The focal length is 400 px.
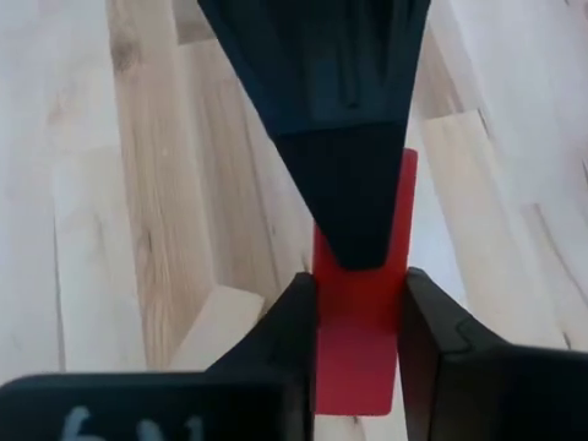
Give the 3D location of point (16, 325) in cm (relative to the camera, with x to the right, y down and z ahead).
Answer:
(-15.3, 5.8, 22.0)

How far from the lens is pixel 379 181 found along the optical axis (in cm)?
8.6

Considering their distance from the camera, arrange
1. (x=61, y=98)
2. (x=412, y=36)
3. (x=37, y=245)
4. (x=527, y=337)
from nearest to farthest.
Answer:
(x=412, y=36) → (x=527, y=337) → (x=37, y=245) → (x=61, y=98)

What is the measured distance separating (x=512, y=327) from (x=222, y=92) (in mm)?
212

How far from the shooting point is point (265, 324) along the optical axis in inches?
2.92

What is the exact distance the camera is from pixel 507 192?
222mm

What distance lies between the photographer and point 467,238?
8.56 inches

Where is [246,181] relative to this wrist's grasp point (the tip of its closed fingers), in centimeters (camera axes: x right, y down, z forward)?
(-4.0, -4.2, 12.3)

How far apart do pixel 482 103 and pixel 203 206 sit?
0.574 ft

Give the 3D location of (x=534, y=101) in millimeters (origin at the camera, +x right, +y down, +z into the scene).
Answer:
(144, -71, 234)

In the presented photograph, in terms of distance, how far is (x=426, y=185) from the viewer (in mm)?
225

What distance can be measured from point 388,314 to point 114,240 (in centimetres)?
19.3

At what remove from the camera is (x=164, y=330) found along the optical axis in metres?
0.215

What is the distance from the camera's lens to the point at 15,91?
10.01 inches

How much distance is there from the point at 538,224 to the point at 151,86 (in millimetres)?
242

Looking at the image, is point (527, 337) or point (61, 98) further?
point (61, 98)

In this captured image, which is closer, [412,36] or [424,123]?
[412,36]

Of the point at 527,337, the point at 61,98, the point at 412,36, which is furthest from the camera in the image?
the point at 61,98

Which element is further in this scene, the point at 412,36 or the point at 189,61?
the point at 189,61

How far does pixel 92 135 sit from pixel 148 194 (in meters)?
0.054

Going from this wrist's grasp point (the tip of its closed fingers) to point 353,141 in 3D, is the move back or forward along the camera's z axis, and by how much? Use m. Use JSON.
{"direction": "back", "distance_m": 0.027}

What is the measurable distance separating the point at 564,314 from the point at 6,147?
0.334m

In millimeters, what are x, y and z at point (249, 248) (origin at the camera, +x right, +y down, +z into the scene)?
(-25, 15, 223)

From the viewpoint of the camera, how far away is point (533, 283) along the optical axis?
0.210 meters

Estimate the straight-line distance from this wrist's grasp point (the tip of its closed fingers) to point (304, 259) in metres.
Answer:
0.111

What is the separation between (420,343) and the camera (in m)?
0.066

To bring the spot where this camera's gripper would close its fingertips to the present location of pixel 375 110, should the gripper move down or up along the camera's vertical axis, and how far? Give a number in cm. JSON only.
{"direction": "up", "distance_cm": 4.1}
